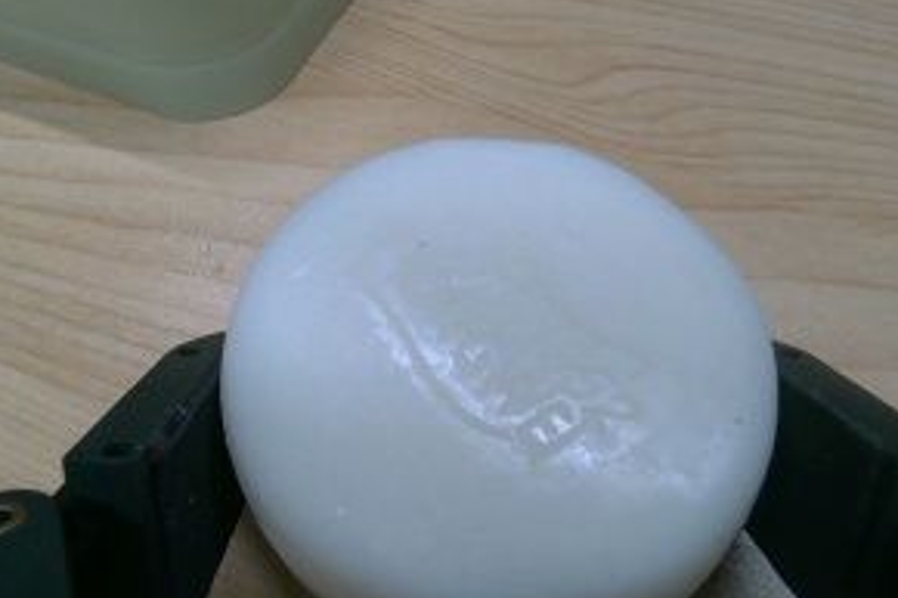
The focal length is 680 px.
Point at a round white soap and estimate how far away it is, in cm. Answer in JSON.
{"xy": [500, 364], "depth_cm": 7.0}
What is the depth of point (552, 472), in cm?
6.5
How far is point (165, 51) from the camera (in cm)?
12.5
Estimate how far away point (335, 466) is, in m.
0.067
